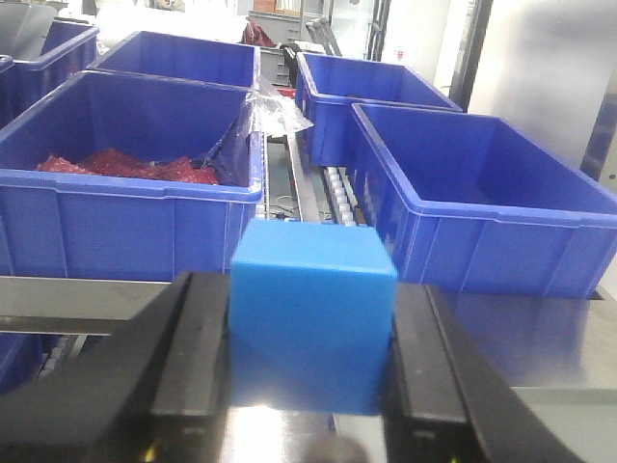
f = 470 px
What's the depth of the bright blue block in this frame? 96 mm
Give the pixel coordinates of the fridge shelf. Fridge shelf not found
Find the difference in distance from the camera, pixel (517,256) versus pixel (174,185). 108 mm
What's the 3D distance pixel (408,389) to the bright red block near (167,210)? No bright red block in view
